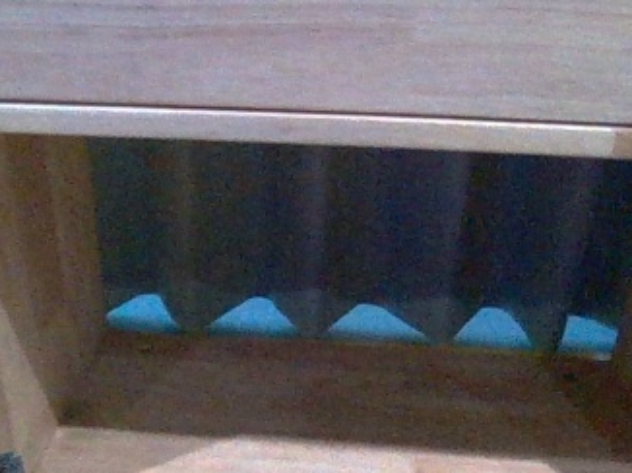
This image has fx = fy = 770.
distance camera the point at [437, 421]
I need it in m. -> 0.735m
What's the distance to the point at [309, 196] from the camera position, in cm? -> 80.3cm
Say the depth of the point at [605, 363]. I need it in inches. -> 32.9in
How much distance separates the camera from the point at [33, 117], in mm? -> 404mm
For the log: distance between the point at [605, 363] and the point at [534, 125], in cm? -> 52.6cm
